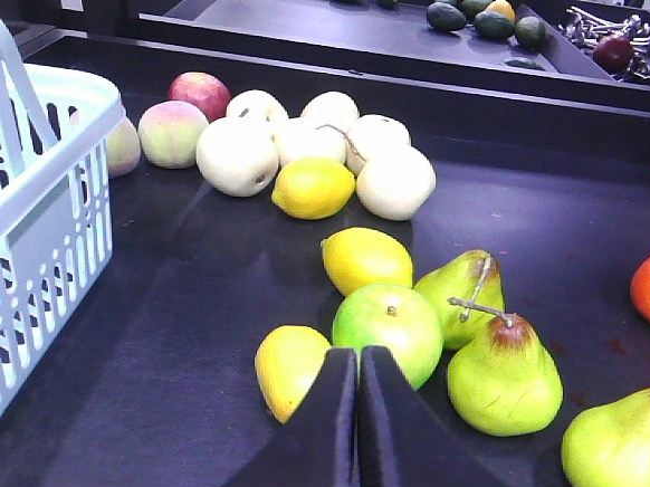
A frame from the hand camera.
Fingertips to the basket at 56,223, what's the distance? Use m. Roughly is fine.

0.32 metres

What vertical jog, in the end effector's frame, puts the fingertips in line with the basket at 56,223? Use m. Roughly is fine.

0.04 metres down

